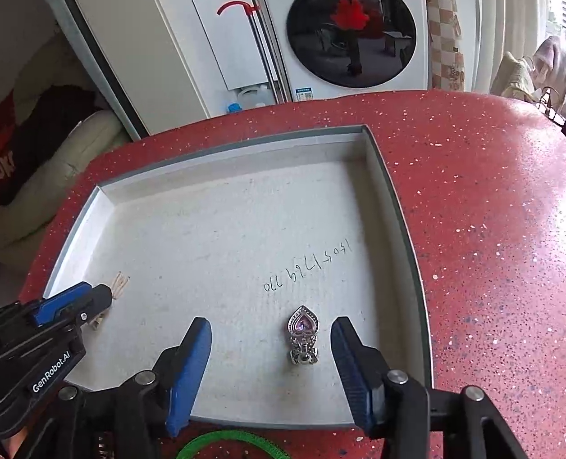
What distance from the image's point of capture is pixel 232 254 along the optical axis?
0.20m

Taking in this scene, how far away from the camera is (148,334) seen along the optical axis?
0.562 ft

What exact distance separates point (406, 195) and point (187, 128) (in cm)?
31.0

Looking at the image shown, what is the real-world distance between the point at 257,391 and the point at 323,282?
7.8cm

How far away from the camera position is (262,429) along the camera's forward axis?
4.84 inches

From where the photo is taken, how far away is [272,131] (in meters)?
0.30

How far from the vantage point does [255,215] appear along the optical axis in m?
0.22

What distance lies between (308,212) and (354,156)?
7.1cm

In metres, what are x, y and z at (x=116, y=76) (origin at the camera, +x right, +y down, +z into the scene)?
(-0.562, -0.550, 0.725)

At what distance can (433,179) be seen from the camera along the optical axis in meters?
0.21

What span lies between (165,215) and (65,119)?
107.2 cm

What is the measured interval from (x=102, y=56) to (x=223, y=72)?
519 millimetres

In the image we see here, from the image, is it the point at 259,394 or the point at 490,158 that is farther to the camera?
the point at 490,158

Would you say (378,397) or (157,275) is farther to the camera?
(157,275)

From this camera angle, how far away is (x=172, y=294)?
0.619ft

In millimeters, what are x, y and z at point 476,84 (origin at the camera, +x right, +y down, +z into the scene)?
(784, -607, 802)

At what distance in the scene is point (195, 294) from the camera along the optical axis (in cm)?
18.4

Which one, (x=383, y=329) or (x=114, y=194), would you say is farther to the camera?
(x=114, y=194)

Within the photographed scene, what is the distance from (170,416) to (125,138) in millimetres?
1171

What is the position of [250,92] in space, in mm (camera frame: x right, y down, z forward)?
(-135, -607, 1116)

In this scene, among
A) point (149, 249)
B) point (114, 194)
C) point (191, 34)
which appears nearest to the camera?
point (149, 249)

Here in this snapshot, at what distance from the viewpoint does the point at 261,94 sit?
1.12 m

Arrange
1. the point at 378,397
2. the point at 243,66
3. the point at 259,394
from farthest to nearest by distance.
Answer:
the point at 243,66, the point at 259,394, the point at 378,397
